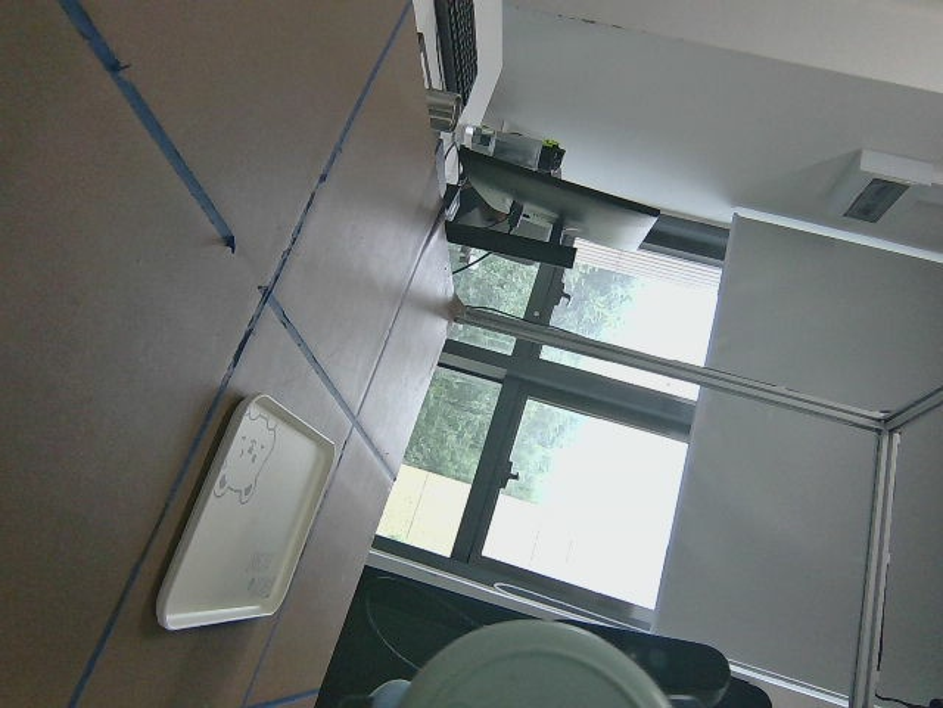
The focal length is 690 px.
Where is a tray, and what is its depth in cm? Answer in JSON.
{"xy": [230, 571], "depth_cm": 71.3}
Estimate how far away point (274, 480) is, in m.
0.77
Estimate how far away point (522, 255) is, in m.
1.31
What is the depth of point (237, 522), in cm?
69.9
